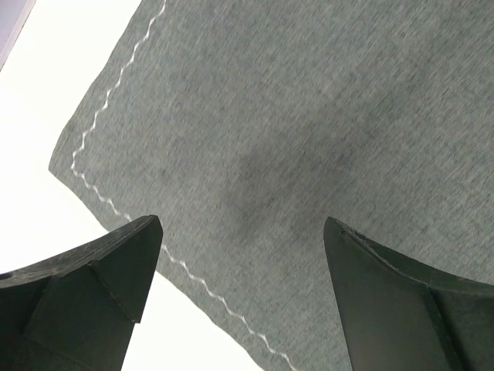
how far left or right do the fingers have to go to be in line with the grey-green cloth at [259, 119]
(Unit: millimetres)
12 to the right
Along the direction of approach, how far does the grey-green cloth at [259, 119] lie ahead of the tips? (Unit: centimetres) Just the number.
10.2
